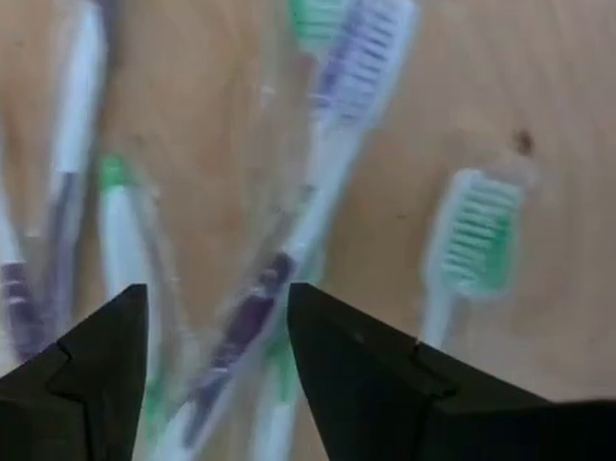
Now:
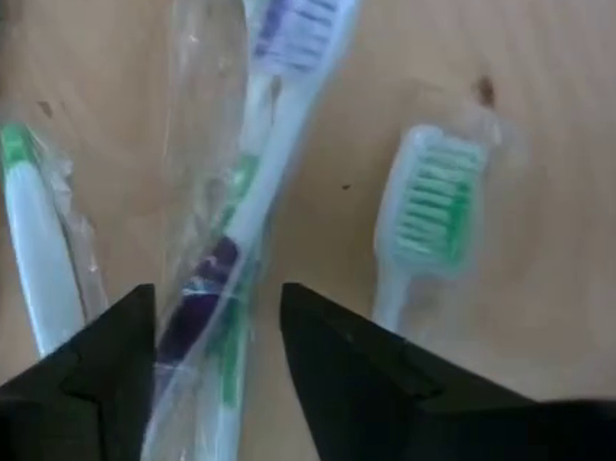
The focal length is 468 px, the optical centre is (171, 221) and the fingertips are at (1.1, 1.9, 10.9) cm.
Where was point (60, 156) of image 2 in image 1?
[150, 182]
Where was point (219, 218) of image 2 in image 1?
[278, 238]
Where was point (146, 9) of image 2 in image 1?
[232, 62]
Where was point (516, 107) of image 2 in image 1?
[551, 156]
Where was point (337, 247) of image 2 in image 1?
[390, 269]
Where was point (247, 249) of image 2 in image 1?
[301, 264]
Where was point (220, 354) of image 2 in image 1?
[279, 358]
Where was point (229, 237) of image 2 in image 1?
[284, 253]
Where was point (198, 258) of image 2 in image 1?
[256, 272]
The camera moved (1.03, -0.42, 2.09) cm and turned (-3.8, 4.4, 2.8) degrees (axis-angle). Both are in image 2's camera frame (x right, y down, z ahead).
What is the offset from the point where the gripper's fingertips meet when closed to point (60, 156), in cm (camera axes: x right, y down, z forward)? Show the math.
Same point in image 1: (150, 182)
Lens distortion: small
Corrected for the turn = (150, 182) rotated by (3.8, -4.4, -2.8) degrees = (111, 152)
Disparity in x = 111 - 60 = 51 px
Pixels from centre = 111 - 171 = -60 px
Depth = (focal length × move right - pixels from centre × move ahead) / disparity = (468 × 1.03 - (-60) × 2.09) / 51 = (482.04 - (-125.4)) / 51 = 607.44 / 51 = 11.9 cm
Right of the camera = (x - centre x) × depth / focal length = (60 - 171) × 11.9 / 468 = -2.8 cm
Down from the camera = (y - centre y) × depth / focal length = (156 - 221) × 11.9 / 468 = -1.7 cm
Offset = (right, down, depth) - fingertips = (-2.8, -1.7, 11.9) - (1.1, 1.9, 10.9) = (-3.9, -3.6, 1.0) cm
Between the fingers? no
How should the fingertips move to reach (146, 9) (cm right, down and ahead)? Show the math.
Same point in image 1: (232, 62)
Lens distortion: small
Corrected for the turn = (232, 62) rotated by (3.8, -4.4, -2.8) degrees = (188, 26)
Disparity in x = 188 - 146 = 42 px
Pixels from centre = 188 - 171 = 17 px
Depth = (focal length × move right - pixels from centre × move ahead) / disparity = (468 × 1.03 - 17 × 2.09) / 42 = (482.04 - 35.53) / 42 = 446.51 / 42 = 10.6 cm
Right of the camera = (x - centre x) × depth / focal length = (146 - 171) × 10.6 / 468 = -0.6 cm
Down from the camera = (y - centre y) × depth / focal length = (9 - 221) × 10.6 / 468 = -4.8 cm
Offset = (right, down, depth) - fingertips = (-0.6, -4.8, 10.6) - (1.1, 1.9, 10.9) = (-1.7, -6.7, -0.3) cm
Between the fingers? no
